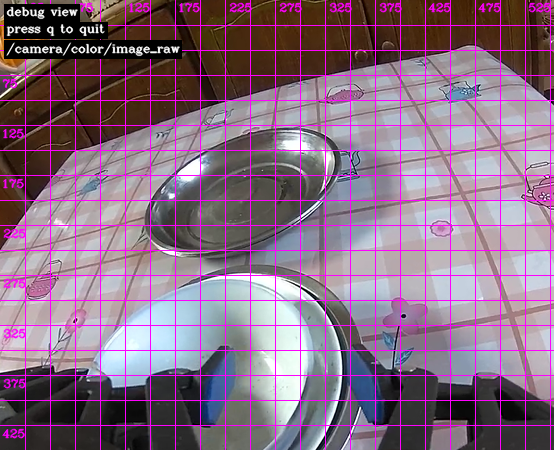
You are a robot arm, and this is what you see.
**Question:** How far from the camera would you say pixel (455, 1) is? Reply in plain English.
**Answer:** Maybe 60.5 centimetres.

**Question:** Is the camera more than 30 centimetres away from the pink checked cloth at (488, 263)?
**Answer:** No.

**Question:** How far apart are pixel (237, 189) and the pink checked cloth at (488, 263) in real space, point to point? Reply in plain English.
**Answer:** Approximately 27.1 centimetres.

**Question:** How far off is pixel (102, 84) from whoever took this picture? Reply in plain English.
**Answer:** Depth: 83.3 centimetres.

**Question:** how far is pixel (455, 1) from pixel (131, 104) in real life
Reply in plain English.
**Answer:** roughly 78.1 centimetres

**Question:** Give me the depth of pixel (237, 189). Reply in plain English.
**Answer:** It's about 41.7 centimetres away.

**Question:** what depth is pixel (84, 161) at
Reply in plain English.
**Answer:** It's about 70.2 centimetres away.

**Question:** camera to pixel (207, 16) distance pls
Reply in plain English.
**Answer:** Roughly 70.7 centimetres from the viewpoint.

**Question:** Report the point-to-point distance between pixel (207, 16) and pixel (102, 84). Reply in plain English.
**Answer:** Close to 32.8 centimetres.

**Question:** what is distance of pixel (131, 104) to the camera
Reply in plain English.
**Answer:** It's about 86.7 centimetres away.

